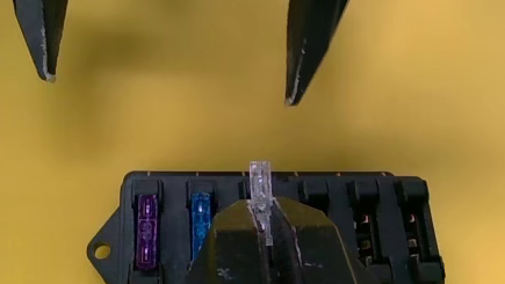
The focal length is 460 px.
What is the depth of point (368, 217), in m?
0.139
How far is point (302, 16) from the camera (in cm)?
13.5
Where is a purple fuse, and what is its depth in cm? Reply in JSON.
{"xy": [145, 257], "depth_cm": 12.6}
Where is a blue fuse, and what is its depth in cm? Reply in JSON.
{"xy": [200, 199], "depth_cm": 13.5}
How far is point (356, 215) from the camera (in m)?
0.140
